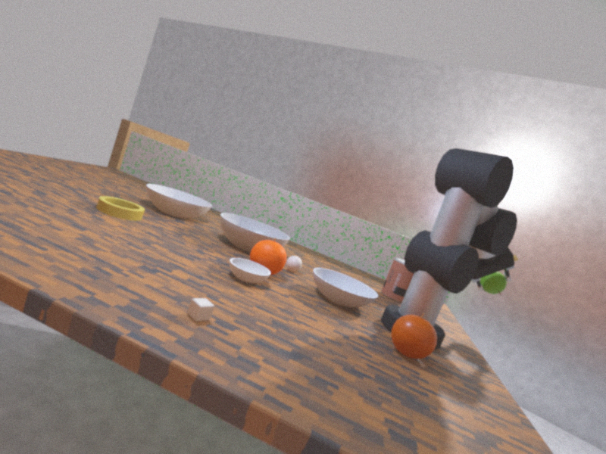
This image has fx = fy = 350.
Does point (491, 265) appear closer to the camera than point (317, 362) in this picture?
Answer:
No
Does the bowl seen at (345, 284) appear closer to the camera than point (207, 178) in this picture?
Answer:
Yes
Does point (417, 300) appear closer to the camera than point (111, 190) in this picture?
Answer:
Yes
